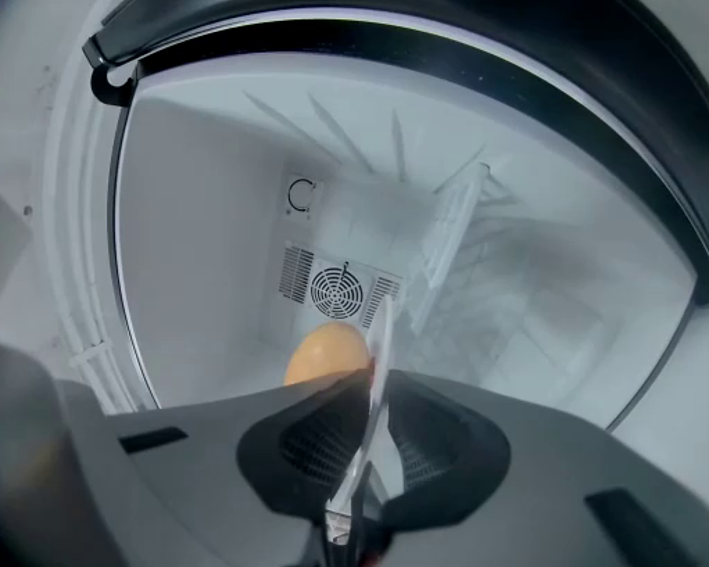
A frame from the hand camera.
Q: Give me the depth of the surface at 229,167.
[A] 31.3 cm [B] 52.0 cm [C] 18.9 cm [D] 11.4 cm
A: C
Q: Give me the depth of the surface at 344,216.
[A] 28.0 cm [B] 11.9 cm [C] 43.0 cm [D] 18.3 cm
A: A
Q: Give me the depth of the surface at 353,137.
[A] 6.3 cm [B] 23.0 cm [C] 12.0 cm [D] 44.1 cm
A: C
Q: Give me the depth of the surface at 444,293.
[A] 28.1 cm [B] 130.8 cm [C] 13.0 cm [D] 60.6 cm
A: A
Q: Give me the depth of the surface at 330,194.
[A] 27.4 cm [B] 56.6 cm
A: A
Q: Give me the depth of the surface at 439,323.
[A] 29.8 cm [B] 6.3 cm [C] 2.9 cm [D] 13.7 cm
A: A
